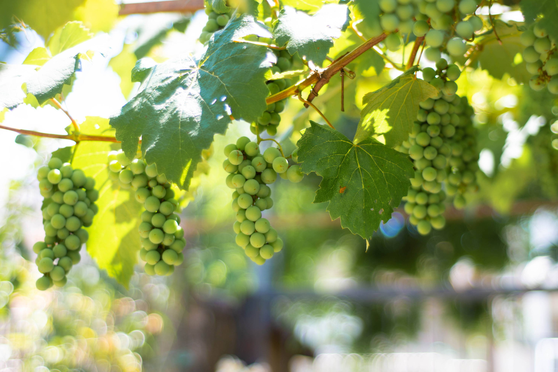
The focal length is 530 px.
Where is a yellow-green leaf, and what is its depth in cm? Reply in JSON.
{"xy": [112, 207], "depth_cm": 55.1}
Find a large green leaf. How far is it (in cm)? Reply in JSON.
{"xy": [196, 100], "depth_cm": 42.1}
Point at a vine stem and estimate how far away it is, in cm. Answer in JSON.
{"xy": [326, 72], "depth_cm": 44.8}
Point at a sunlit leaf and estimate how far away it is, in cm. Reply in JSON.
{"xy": [355, 177], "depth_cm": 46.6}
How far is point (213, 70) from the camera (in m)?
0.431
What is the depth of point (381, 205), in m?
0.458
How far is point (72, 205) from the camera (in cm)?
51.6
